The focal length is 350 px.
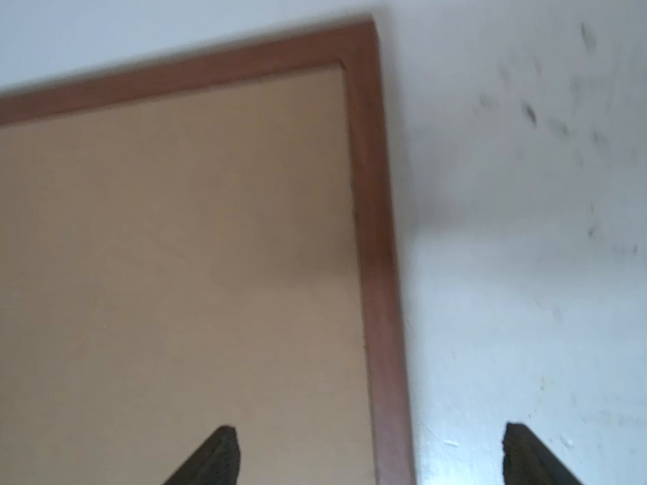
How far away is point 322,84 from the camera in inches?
6.53

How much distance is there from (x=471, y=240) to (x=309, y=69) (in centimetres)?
10.6

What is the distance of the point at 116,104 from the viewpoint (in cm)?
20.0

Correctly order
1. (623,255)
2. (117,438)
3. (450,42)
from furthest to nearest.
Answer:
(117,438) → (450,42) → (623,255)

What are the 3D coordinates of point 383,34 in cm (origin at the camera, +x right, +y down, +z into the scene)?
(3.0, -9.4, 16.9)

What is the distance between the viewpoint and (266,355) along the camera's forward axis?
182 millimetres

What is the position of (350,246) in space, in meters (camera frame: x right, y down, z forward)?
(0.014, 0.002, 0.165)

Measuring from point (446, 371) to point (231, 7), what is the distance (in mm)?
205

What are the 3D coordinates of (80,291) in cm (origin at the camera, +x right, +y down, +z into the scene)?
(-13.0, 2.5, 21.2)

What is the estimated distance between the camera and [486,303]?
0.150 meters

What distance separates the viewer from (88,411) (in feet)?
0.694

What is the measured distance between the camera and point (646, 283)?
0.130 metres

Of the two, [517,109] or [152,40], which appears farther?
[152,40]

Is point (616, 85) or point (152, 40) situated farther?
point (152, 40)

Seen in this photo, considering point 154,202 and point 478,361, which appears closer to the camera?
point 478,361

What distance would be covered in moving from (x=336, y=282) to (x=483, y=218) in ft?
0.241

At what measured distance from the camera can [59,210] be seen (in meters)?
0.215

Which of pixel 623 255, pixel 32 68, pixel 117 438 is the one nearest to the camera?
pixel 623 255

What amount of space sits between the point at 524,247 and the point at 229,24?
182mm

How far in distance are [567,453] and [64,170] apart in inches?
11.11

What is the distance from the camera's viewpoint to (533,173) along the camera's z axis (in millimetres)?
145

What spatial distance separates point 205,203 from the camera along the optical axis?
0.623 ft

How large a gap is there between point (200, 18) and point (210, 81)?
0.043 meters
